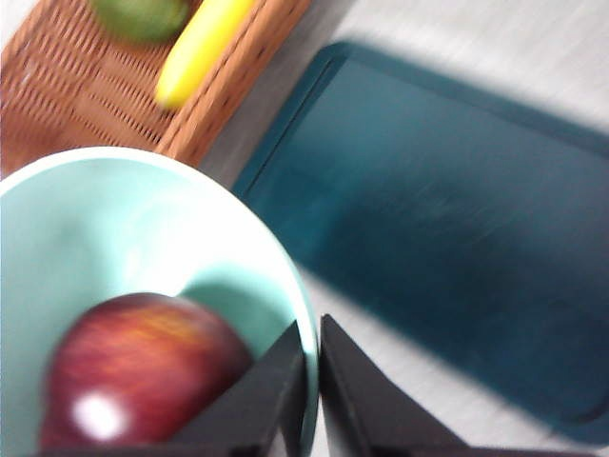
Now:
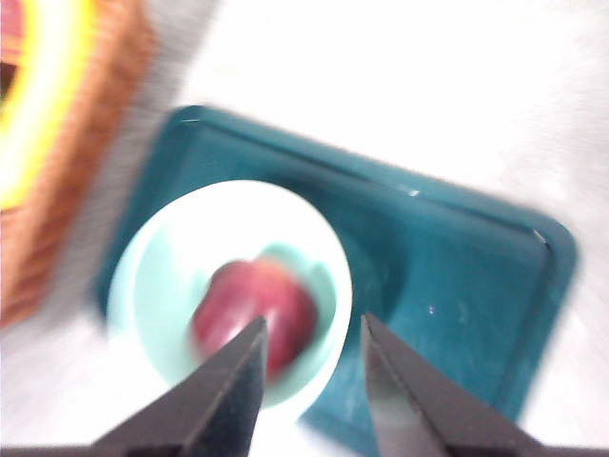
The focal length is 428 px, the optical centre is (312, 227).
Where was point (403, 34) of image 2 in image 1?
out of view
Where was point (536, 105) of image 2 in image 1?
out of view
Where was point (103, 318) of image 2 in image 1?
hidden
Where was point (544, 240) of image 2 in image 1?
out of view
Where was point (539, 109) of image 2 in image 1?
out of view
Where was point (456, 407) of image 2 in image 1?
on the gripper
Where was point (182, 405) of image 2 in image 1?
on the gripper
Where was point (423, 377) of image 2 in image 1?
on the gripper
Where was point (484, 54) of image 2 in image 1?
out of view
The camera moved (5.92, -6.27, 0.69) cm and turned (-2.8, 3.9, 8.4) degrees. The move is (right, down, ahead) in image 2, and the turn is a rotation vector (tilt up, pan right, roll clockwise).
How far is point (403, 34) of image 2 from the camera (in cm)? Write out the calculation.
In image 1: out of view, so can't triangulate
Depth ≈ 27.5 cm
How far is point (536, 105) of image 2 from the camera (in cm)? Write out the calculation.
In image 1: out of view, so can't triangulate
Depth ≈ 24.9 cm
